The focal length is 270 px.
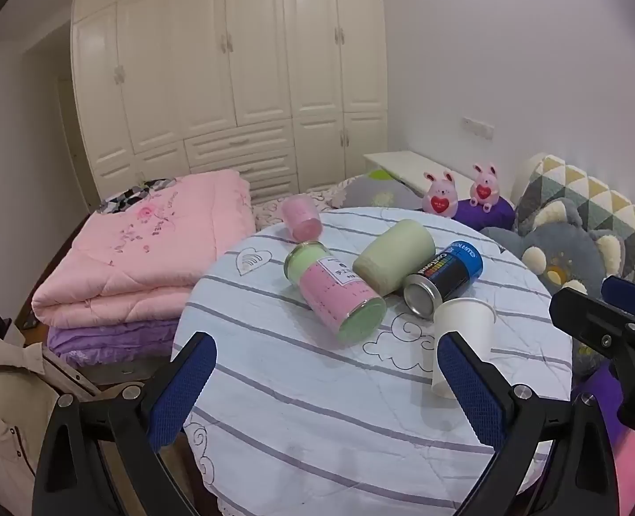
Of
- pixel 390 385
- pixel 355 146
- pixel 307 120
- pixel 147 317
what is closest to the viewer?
pixel 390 385

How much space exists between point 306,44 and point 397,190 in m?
1.269

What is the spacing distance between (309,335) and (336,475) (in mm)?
165

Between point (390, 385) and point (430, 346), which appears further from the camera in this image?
point (430, 346)

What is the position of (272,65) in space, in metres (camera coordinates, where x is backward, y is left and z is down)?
(-1.501, 0.316, -1.302)

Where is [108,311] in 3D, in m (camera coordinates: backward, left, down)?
(-0.699, 0.698, 0.177)

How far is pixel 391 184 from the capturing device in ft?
4.267

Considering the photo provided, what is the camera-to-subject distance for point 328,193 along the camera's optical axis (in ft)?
5.389

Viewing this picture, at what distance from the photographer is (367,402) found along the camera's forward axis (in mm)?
234

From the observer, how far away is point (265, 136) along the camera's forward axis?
1.779 m

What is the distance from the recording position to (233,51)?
1.363 metres

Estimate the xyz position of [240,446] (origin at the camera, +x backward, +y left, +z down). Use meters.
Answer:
(-0.200, 0.072, 0.172)

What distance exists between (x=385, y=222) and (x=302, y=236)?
164 millimetres

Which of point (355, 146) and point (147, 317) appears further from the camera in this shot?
point (355, 146)

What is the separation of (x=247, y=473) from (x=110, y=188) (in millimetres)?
2151

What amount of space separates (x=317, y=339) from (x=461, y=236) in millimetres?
330

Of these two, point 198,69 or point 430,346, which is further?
point 198,69

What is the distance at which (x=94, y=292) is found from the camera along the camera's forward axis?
2.222ft

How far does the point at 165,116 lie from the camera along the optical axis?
1463 millimetres

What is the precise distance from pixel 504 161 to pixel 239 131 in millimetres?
1652

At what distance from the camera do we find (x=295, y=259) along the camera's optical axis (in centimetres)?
34.4

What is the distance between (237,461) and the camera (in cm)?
18.6

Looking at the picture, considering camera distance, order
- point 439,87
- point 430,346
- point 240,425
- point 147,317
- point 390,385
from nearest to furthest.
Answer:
point 240,425 < point 390,385 < point 430,346 < point 147,317 < point 439,87
